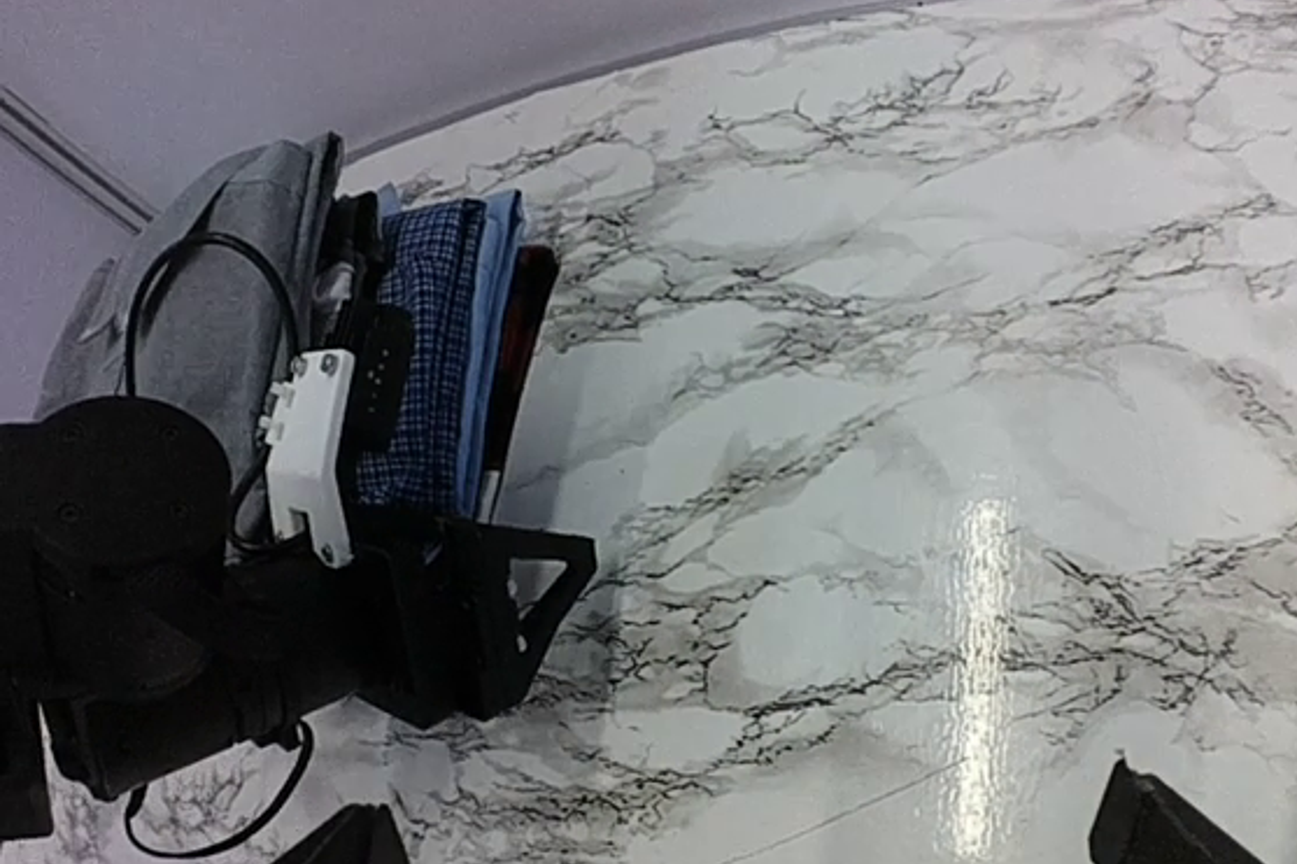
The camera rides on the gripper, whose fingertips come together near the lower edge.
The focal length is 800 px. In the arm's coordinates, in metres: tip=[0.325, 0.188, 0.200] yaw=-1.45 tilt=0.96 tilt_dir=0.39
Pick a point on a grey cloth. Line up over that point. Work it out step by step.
Grey cloth: pixel (210, 355)
Spot straight below the gripper: (921, 826)
Error right in the image ≈ -0.260 m
Error up in the image ≈ 0.177 m
Image right, in the arm's axes = (cos(yaw), sin(yaw)) = (cos(-1.45), sin(-1.45)) = (0.121, -0.993)
Image up, in the arm's axes = (-sin(yaw), cos(yaw)) = (0.993, 0.121)
Move = error right × image right + error up × image up = -0.260 × (0.121, -0.993) + 0.177 × (0.993, 0.121) = (0.144, 0.280) m
New position = tip + move = (0.325, 0.188) + (0.144, 0.280) = (0.469, 0.468) m
Distance to move = √(0.144² + 0.280²) = 0.315 m
Lined up before the move (within 0.02 m)? 0.315 ≥ 0.02, so no
